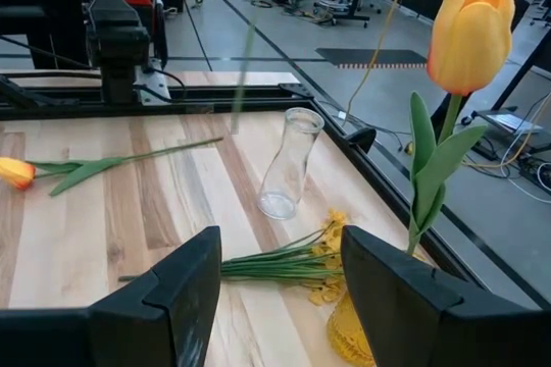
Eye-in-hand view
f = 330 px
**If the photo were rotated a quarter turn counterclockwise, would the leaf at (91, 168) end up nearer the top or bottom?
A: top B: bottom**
B

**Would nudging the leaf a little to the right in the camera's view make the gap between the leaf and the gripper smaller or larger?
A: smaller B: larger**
A

